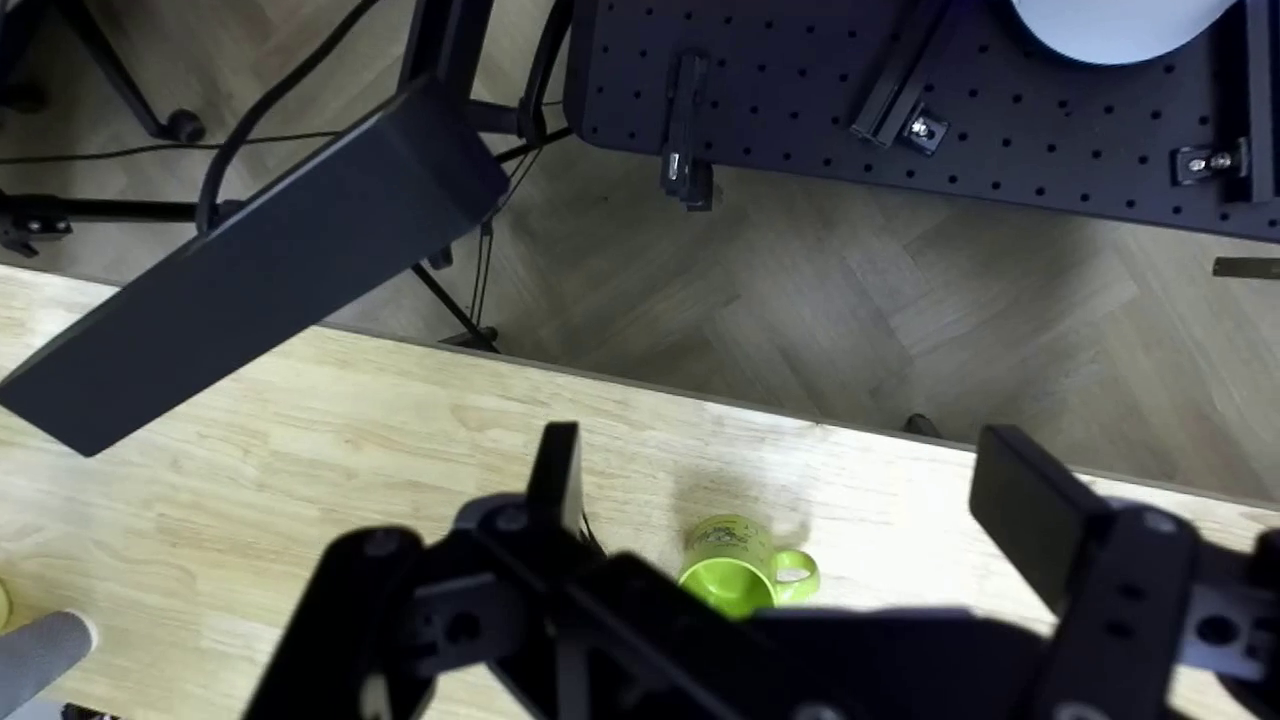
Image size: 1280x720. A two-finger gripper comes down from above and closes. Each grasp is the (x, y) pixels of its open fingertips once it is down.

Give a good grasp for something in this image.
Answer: [[761, 608], [784, 545]]

